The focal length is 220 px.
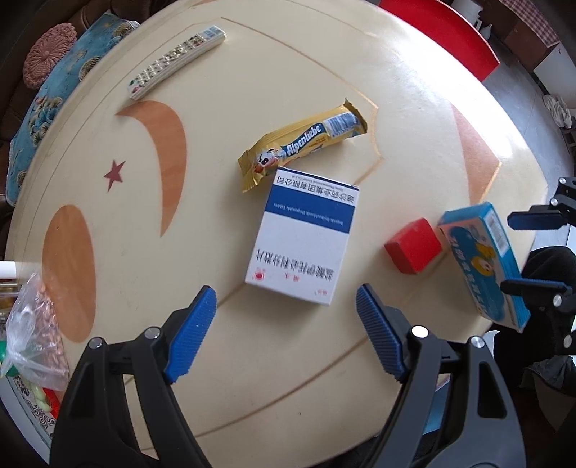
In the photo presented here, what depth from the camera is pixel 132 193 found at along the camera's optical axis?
184 millimetres

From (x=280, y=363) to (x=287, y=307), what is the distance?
0.051m

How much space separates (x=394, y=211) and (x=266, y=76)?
18.0 cm

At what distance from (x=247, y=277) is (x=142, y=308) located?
12.5 centimetres

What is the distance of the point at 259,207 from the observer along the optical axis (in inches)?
6.84

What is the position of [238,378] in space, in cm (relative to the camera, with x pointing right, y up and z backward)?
(-4.4, -12.9, -16.1)

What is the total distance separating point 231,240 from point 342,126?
123 millimetres

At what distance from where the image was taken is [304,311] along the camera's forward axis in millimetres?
164

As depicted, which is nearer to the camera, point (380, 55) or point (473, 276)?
point (473, 276)

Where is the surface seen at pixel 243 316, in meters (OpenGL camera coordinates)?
(-0.036, -0.068, -0.166)

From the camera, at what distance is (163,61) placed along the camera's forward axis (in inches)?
7.02

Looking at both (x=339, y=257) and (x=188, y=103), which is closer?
(x=339, y=257)

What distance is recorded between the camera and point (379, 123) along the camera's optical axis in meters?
0.174

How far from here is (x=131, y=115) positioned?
0.643 ft

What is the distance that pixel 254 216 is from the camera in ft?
0.568

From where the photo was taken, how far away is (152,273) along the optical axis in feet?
0.573
